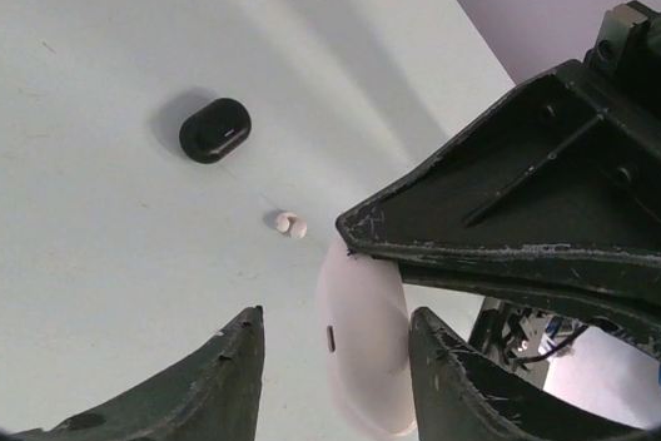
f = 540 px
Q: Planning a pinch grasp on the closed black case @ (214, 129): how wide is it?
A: Maybe 4.0 centimeters.
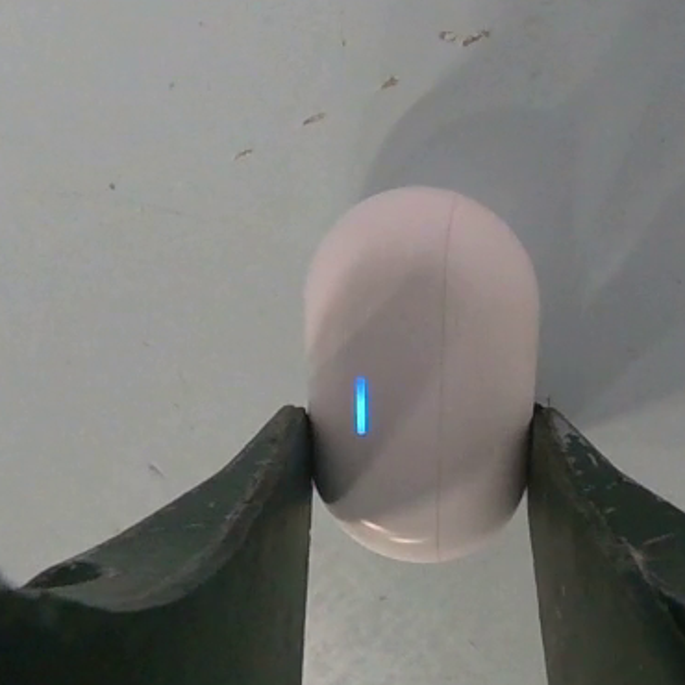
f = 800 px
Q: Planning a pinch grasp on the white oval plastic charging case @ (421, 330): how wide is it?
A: Maybe 3.7 centimeters.
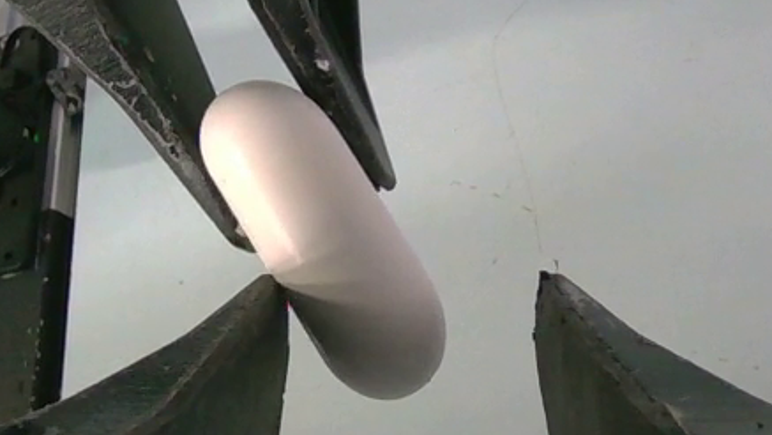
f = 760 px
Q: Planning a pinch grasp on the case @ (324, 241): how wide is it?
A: Maybe 2.4 centimeters.
